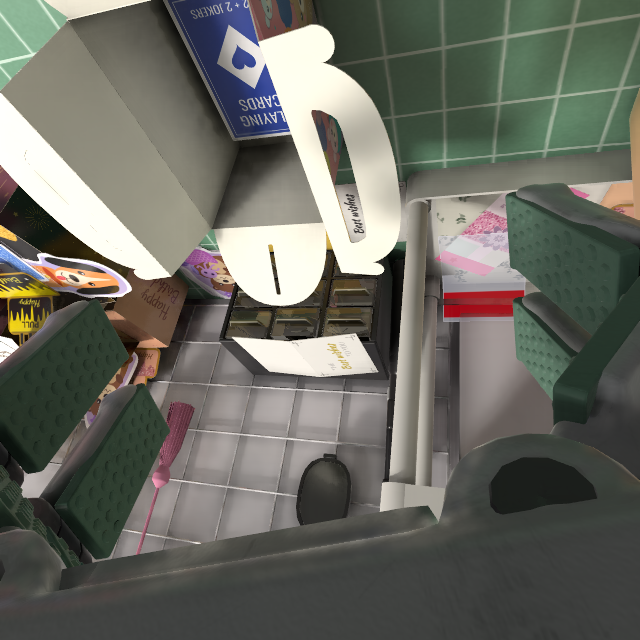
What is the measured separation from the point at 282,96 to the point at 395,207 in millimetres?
66

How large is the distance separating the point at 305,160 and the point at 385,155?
0.032 m

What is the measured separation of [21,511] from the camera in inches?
2.47

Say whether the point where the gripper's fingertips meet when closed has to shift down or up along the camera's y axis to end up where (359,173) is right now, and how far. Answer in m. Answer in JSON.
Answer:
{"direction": "up", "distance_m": 0.061}

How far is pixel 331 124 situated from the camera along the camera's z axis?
272mm

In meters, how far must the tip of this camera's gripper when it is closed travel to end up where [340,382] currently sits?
0.322

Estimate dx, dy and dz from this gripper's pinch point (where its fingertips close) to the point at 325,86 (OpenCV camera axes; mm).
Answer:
(3, -80, 17)

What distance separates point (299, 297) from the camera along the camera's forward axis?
294 mm

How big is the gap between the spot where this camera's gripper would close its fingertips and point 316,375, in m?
0.298

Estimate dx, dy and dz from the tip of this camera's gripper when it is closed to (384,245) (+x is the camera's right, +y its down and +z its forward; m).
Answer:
(0.033, -0.038, 0.085)

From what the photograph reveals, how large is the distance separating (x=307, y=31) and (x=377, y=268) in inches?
4.76

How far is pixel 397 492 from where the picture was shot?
21.8 cm

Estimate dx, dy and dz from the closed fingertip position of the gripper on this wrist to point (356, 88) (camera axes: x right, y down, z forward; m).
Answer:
(0.014, -0.079, 0.016)

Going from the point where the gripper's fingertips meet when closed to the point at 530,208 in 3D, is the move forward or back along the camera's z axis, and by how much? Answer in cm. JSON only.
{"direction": "back", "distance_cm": 3.1}

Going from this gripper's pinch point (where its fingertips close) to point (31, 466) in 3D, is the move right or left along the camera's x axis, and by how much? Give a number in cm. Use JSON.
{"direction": "left", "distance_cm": 5.9}

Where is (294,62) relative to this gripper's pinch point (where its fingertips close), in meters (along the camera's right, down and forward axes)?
(-0.007, -0.085, 0.012)

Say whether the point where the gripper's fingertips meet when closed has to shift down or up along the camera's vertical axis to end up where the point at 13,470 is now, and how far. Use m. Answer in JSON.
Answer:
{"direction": "down", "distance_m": 0.029}

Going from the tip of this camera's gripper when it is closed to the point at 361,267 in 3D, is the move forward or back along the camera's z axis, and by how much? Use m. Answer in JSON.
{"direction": "forward", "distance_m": 0.104}

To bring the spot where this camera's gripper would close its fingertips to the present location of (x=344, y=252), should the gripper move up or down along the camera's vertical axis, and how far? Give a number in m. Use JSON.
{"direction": "up", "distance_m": 0.037}

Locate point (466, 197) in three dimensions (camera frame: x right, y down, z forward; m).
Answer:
(0.110, -0.092, 0.332)
